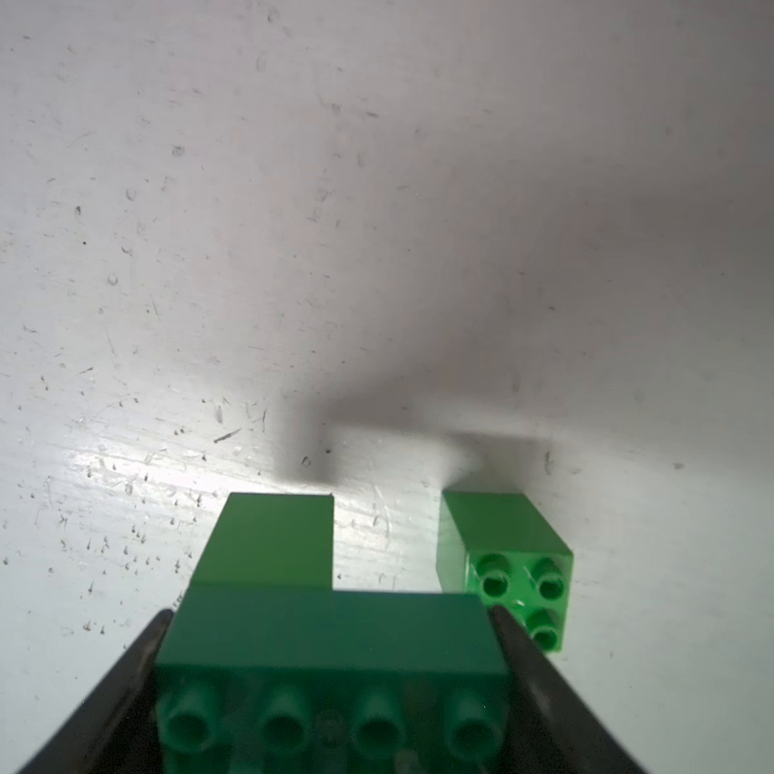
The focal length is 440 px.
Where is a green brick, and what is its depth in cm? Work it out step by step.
Position in the image: (303, 678)
Opposite edges: (158, 679), (508, 679)
Size in the image = 508 - 158 = 350 px
Real size: about 5.7 cm
Depth = focal length * real size / size in the image = 440 * 5.7 / 350 = 7.2 cm
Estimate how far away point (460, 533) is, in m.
0.138
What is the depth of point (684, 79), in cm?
13.7
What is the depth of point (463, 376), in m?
0.157
